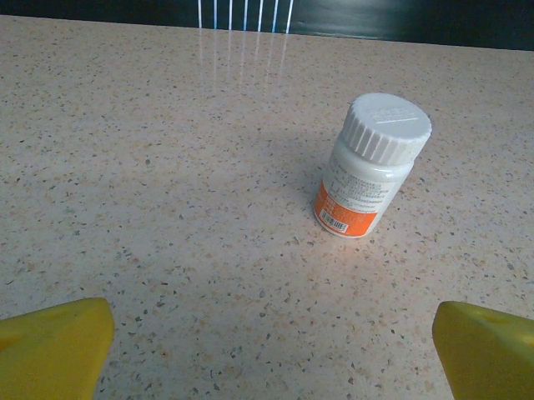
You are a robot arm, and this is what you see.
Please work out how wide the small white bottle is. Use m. Around 0.041 metres, I'd say.
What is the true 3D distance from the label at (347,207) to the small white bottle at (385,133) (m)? About 0.052 metres.
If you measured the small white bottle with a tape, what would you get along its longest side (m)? 0.087 metres end to end.
